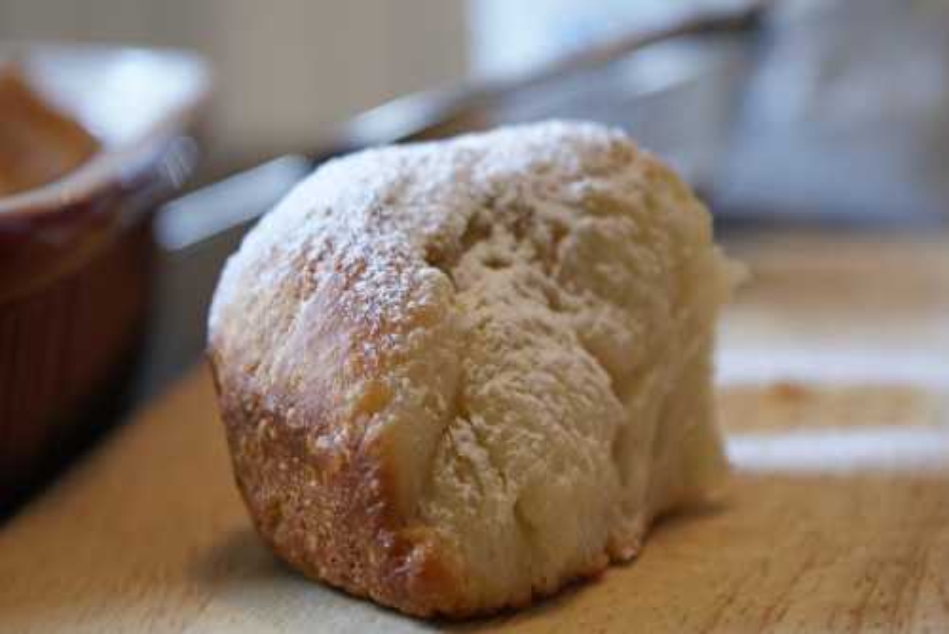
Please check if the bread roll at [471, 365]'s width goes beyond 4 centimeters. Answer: yes
